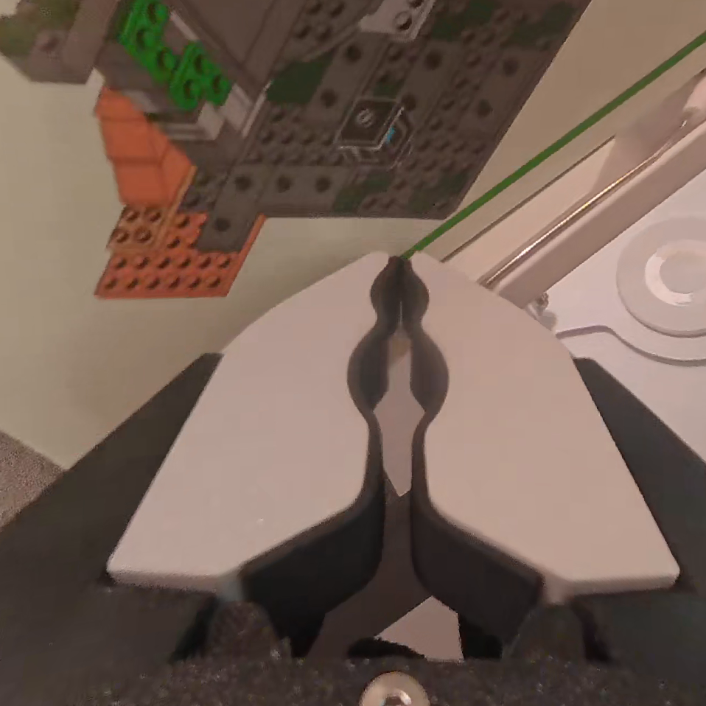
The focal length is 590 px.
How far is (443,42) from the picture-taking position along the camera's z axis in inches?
4.15

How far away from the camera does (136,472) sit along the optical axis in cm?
7.9

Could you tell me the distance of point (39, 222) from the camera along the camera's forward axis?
0.380ft

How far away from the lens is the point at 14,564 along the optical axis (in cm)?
6.9

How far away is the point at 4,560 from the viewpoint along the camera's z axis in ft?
0.23

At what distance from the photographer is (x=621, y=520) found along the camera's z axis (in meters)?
0.07

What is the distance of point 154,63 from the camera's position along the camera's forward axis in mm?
102

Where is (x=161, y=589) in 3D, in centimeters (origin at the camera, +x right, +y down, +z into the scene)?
(-1.9, 2.4, 6.6)

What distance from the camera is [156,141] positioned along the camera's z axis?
110mm

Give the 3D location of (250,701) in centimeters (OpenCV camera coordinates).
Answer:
(-0.8, 2.8, 5.3)

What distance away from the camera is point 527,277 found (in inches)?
5.28
